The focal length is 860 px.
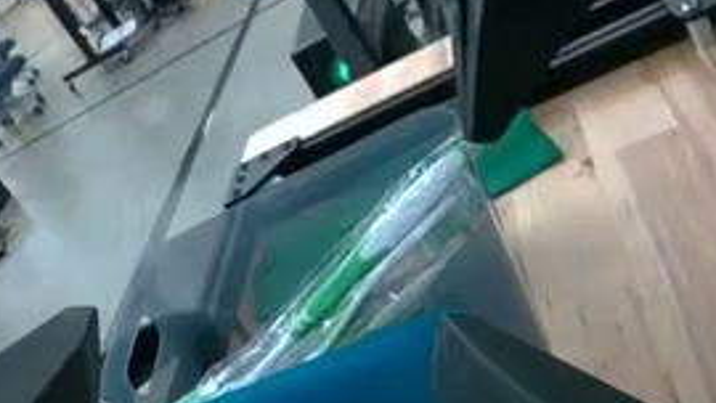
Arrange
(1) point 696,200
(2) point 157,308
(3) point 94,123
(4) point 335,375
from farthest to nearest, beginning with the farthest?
(3) point 94,123 > (2) point 157,308 > (1) point 696,200 > (4) point 335,375

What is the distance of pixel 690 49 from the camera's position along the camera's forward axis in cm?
54.7

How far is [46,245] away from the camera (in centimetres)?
365.4

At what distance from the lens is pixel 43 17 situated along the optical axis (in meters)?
5.387

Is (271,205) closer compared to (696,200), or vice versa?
(696,200)

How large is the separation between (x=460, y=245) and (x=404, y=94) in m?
0.306

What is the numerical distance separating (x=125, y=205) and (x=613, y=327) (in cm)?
333.6

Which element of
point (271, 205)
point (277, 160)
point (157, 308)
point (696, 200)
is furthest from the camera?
point (277, 160)

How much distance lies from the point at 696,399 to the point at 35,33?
219.92 inches

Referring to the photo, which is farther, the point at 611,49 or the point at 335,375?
the point at 611,49

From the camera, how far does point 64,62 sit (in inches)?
215.10

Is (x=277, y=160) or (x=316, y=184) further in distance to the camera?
(x=277, y=160)

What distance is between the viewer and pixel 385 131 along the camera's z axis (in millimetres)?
493

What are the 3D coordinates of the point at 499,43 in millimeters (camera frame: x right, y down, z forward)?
(48, -56, 323)

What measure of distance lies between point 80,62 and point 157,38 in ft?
1.912

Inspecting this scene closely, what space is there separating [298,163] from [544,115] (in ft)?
0.632

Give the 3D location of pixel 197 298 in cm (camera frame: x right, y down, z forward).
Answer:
(-9.8, 5.9, 51.2)

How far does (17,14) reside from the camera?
527.3cm

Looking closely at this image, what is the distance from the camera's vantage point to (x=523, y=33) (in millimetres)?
323

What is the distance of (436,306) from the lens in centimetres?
35.4

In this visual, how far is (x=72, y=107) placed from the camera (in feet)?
17.211

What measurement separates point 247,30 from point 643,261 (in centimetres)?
435.9

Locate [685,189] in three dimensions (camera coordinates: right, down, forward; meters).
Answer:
(0.152, -0.005, 0.446)
